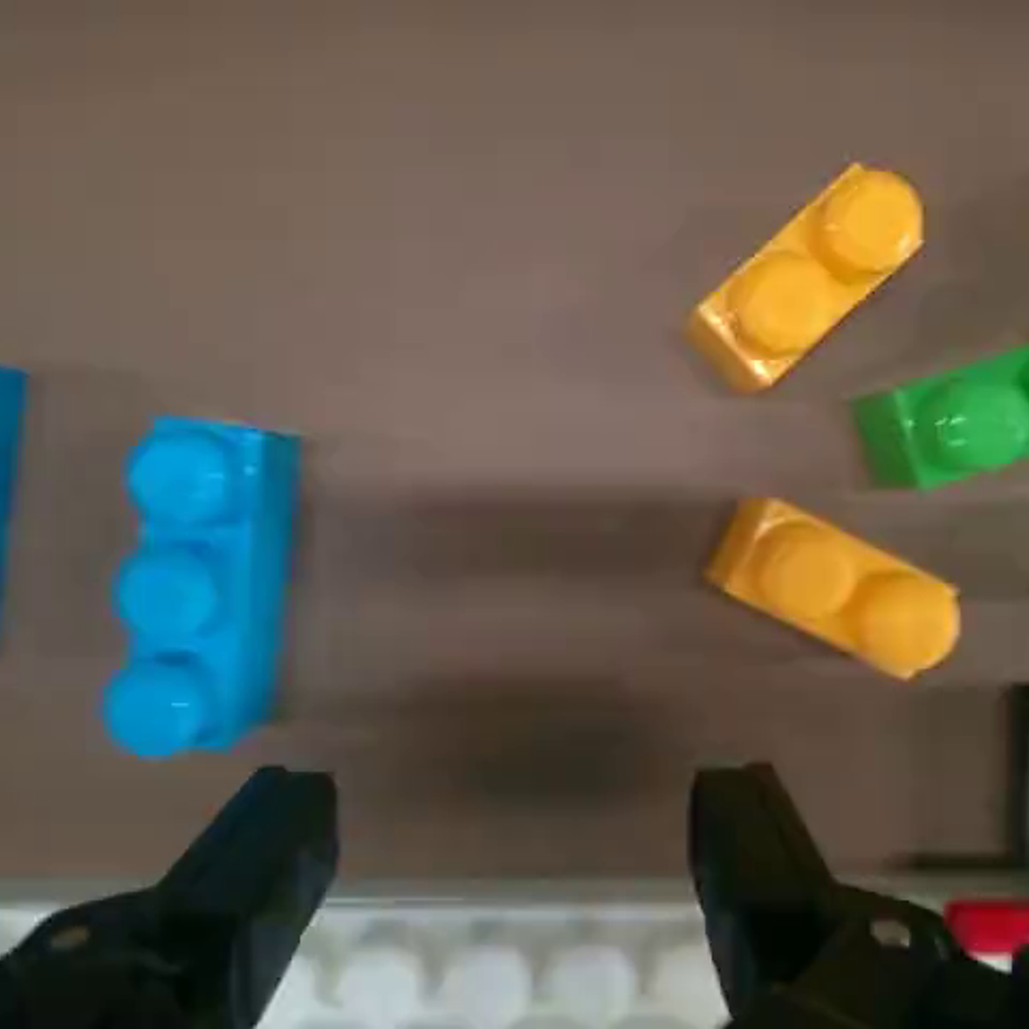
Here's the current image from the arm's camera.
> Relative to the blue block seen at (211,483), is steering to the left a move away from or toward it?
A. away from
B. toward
B
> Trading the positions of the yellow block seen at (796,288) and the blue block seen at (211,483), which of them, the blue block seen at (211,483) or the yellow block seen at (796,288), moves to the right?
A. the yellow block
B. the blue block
B
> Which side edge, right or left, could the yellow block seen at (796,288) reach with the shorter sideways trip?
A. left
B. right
B
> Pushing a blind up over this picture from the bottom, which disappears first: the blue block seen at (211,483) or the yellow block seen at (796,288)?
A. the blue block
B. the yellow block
A
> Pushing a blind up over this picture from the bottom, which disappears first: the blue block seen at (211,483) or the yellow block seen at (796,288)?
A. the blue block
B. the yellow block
A
